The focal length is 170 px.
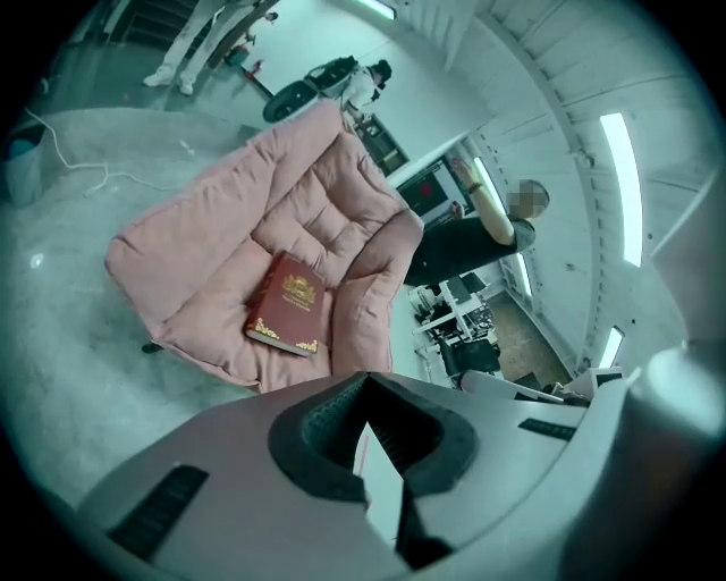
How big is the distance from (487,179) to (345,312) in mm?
3530

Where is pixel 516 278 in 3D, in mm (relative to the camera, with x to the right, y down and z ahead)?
(3998, -206, 3721)

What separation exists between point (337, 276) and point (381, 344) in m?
0.299

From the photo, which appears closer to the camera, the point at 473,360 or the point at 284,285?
the point at 284,285

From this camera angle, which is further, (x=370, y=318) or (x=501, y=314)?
(x=501, y=314)

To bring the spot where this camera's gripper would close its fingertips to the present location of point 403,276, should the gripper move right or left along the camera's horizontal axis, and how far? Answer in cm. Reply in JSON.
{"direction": "right", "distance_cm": 12.8}

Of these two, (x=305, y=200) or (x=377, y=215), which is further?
(x=377, y=215)

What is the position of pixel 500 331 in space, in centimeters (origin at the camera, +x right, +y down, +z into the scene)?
(353.6, 120.5, 377.8)

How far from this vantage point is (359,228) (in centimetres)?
62.2

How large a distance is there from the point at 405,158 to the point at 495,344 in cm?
404.7

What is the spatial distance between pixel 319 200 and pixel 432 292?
10.301ft

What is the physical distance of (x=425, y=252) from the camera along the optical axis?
0.857 m

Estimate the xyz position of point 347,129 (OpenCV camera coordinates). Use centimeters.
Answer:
(-6.5, -53.8, 46.7)

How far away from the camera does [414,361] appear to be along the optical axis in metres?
2.116

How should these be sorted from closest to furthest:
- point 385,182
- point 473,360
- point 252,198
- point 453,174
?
point 252,198 → point 385,182 → point 473,360 → point 453,174

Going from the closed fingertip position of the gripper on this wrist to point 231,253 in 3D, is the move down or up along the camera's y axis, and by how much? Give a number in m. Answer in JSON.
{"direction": "up", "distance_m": 0.134}

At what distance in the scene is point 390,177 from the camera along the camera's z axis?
7.373ft

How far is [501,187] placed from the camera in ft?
8.199

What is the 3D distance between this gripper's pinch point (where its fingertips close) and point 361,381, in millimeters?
18

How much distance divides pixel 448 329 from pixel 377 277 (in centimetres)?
235.1

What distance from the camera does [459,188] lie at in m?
3.940

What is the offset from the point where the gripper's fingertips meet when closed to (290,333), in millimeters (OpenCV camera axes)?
(-183, 55, 261)

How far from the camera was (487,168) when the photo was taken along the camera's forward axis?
2.280 meters

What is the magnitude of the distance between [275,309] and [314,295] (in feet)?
0.453

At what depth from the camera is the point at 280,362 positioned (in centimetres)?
35.9

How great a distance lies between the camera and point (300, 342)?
0.376 metres

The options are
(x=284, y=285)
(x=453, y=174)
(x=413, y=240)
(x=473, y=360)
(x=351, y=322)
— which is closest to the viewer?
(x=284, y=285)
